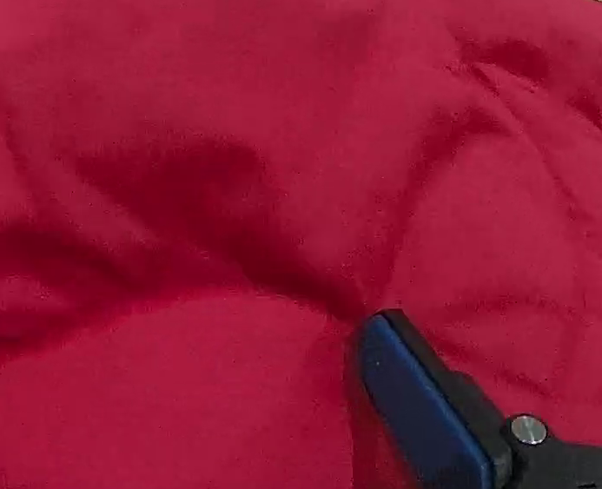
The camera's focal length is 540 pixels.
Query: Does pixel (50, 234) lie beyond 0.18 m of the camera? Write 1 for yes and 0 for no.
Result: 0
Query: Does pixel (552, 341) lie beyond 0.22 m of the camera? Write 1 for yes and 0 for no.
Result: 0
Query: Does pixel (19, 158) lie beyond 0.04 m of the camera? Write 1 for yes and 0 for no.
Result: 1
Query: Does pixel (429, 462) lie beyond 0.05 m of the camera? Write 1 for yes and 0 for no.
Result: 1
